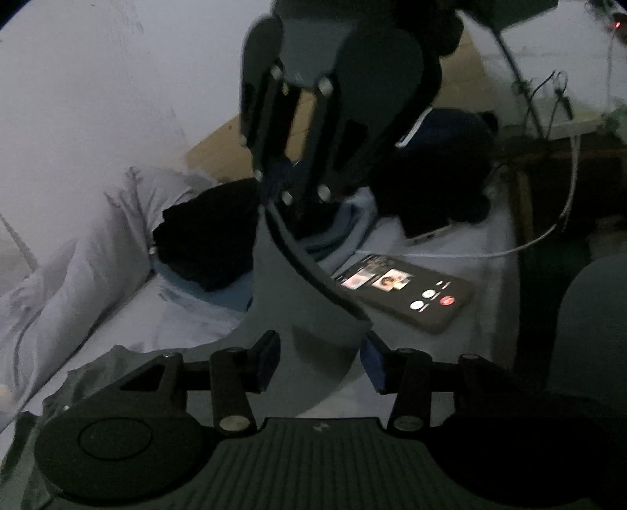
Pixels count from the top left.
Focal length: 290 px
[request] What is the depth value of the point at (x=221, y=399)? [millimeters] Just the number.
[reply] 69
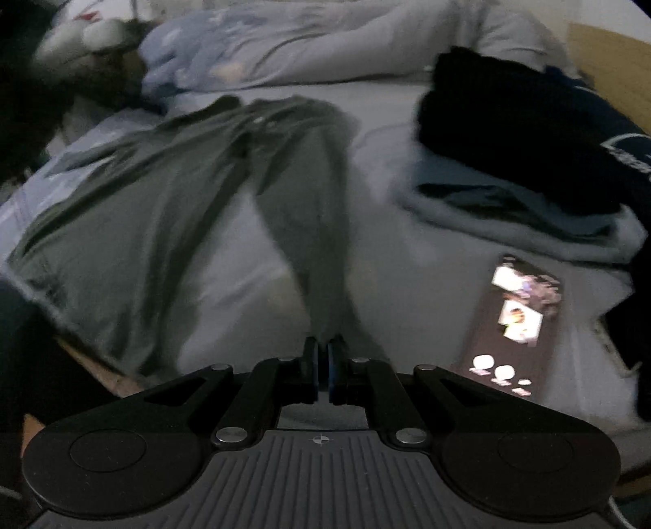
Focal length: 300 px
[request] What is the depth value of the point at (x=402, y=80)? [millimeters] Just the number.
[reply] 690
